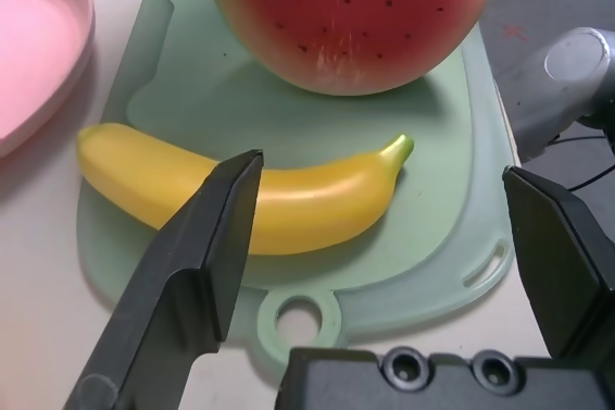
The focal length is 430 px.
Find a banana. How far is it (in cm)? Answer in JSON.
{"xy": [312, 208], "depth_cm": 17.2}
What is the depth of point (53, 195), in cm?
20.7
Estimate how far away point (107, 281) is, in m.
0.185
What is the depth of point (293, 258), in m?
0.187
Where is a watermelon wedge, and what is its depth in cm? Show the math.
Location: (337, 35)
Opposite edges: (228, 24), (457, 46)
Size in the image = √((457 - 228)² + (46 - 24)²) = 230 px
Actual size ≈ 11.2 cm
Depth = focal length × actual size / size in the image = 430 × 11.2 / 230 = 20.9 cm
